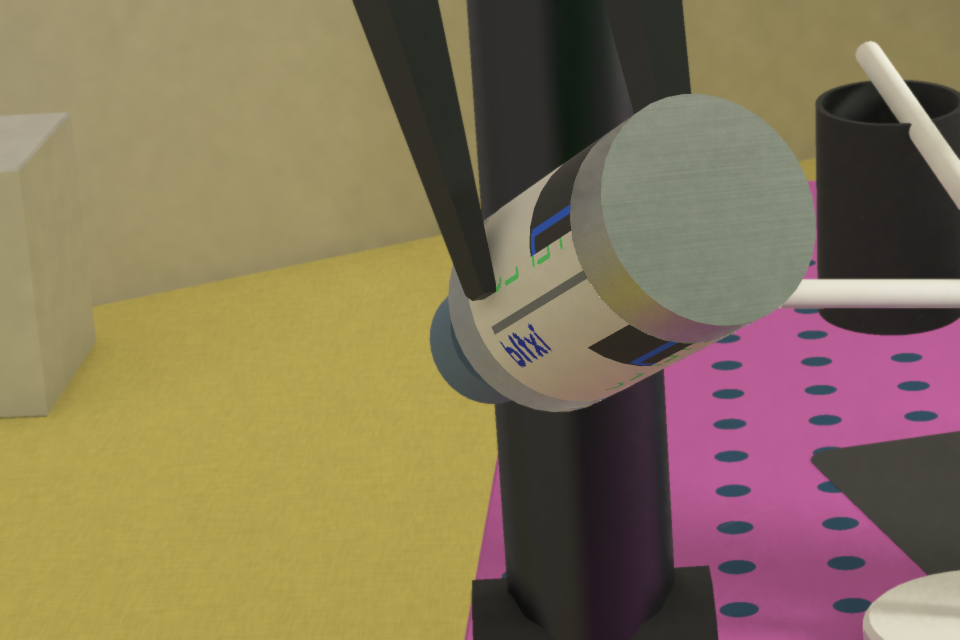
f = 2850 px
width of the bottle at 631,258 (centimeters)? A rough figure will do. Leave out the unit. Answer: 5
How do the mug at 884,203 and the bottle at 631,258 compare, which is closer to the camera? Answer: bottle
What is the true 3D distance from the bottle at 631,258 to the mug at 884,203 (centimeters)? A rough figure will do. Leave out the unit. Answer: 81
